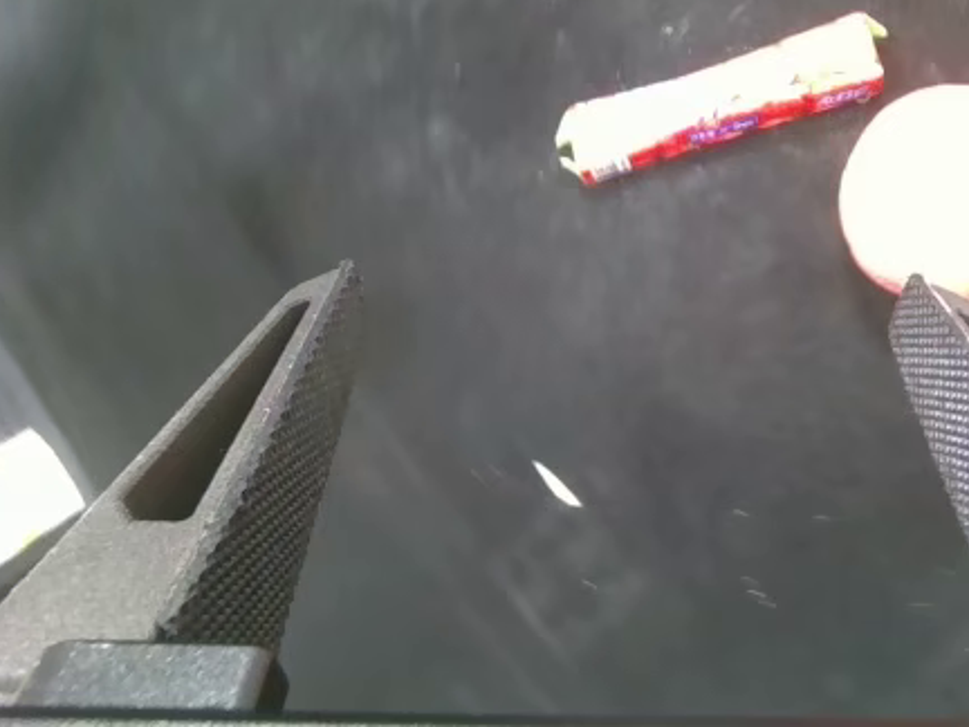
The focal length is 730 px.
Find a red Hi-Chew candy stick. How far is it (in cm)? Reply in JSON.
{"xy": [815, 72], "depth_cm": 28.4}
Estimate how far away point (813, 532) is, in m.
0.27
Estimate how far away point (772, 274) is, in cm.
29.2
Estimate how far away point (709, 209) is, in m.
0.31
